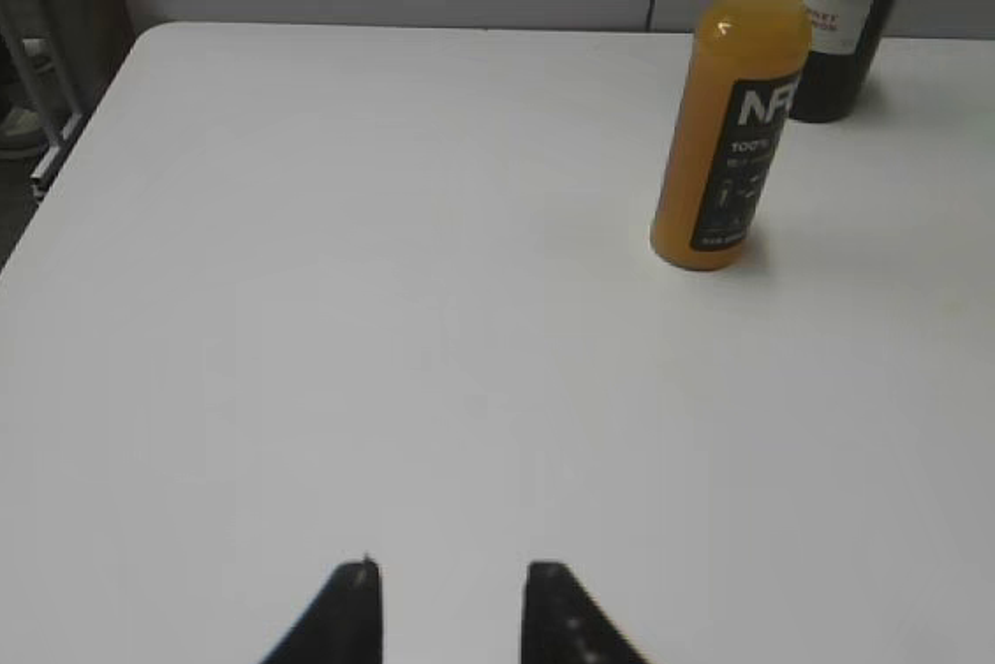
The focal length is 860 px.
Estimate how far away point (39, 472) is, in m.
0.428
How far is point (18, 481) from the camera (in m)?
0.424
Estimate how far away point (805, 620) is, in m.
0.358
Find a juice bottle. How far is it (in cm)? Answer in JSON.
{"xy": [731, 132], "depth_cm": 43.7}
